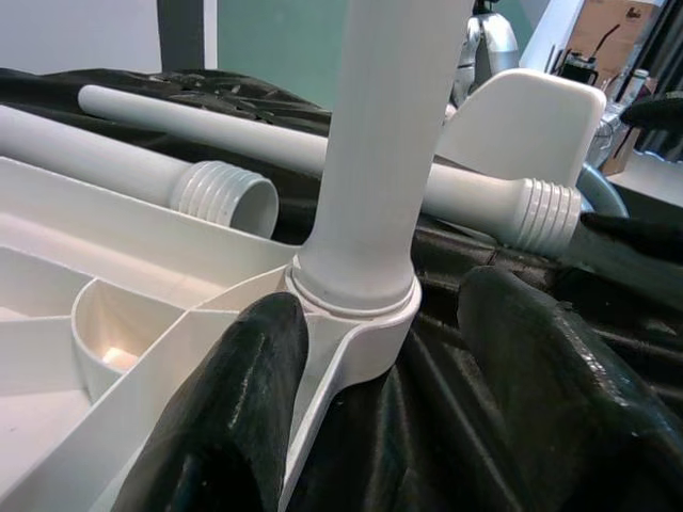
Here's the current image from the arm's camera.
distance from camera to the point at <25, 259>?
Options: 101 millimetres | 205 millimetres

205 millimetres

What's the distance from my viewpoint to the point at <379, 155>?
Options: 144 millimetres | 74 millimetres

144 millimetres

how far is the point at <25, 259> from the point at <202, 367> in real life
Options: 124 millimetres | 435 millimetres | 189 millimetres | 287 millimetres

189 millimetres

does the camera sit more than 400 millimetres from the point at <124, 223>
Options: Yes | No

No

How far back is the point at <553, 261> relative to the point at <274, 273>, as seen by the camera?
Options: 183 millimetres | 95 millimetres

95 millimetres

